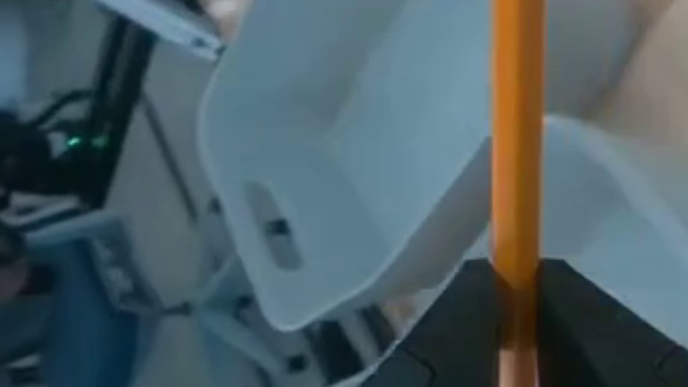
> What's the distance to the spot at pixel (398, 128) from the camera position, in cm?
36.8 cm
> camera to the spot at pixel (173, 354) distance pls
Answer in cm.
194.2 cm
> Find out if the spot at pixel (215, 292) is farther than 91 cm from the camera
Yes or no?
Yes
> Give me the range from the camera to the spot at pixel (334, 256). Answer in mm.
353 mm
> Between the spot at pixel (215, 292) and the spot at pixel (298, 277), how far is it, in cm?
175.3 cm
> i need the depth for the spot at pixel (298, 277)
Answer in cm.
33.4 cm
